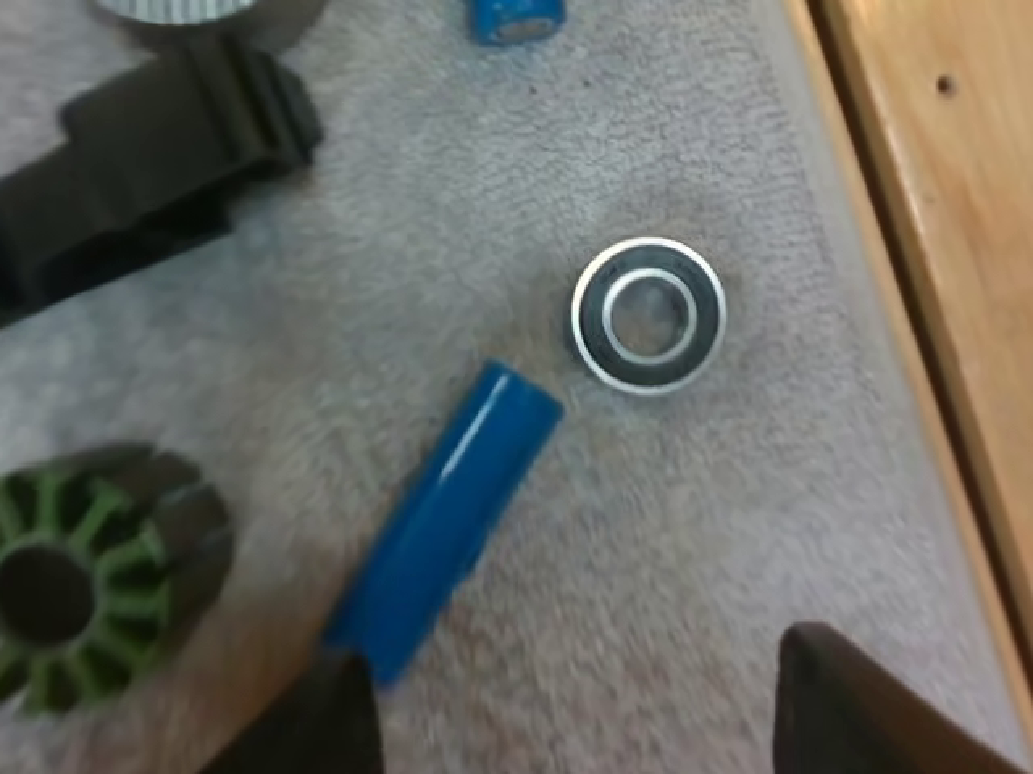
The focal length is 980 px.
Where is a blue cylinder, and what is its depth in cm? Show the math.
Pixel: (431, 540)
Opposite edges: (402, 501), (482, 550)
Span in pixels = √((482 − 402)² + (550 − 501)²) = 94 px
Actual span ≈ 1.8 cm
Distance = focal length × actual span ÷ span in pixels = 980 × 1.8 ÷ 94 = 18.8 cm
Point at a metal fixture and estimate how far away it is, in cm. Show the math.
Pixel: (639, 262)
Opposite edges: (648, 237), (648, 394)
Span in pixels = 394 − 237 = 157 px
Actual span ≈ 3.0 cm
Distance = focal length × actual span ÷ span in pixels = 980 × 3.0 ÷ 157 = 18.7 cm
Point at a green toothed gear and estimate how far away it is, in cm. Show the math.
Pixel: (91, 600)
Opposite edges: (114, 482), (114, 694)
Span in pixels = 694 − 482 = 212 px
Actual span ≈ 3.2 cm
Distance = focal length × actual span ÷ span in pixels = 980 × 3.2 ÷ 212 = 14.8 cm
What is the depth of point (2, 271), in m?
0.16
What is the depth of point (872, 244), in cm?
19.7
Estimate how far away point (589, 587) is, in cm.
19.5
